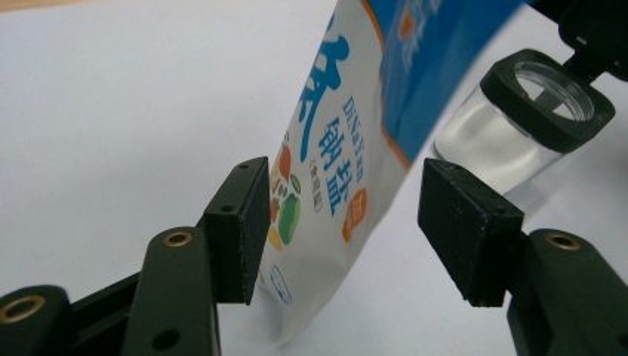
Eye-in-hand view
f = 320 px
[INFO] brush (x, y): no brush visible
